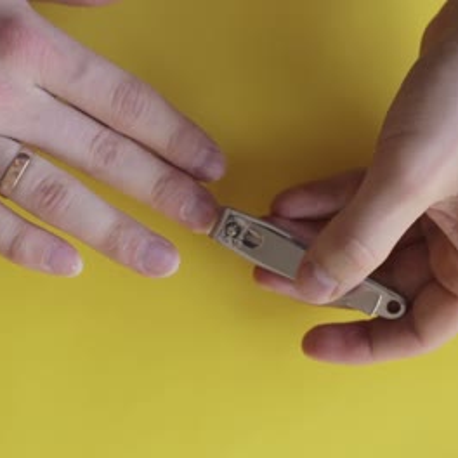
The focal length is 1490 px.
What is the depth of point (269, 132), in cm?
54.4
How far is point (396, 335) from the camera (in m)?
0.531
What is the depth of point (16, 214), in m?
0.512
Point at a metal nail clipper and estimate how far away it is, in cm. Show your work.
Position in the image: (290, 257)
Edges: (217, 222), (403, 314)
Span in the image = sqrt((403 - 217)**2 + (314 - 222)**2) = 208 px
Real span ~ 7.2 cm
Depth = focal length * real span / span in the image = 1490 * 7.2 / 208 = 51.6 cm
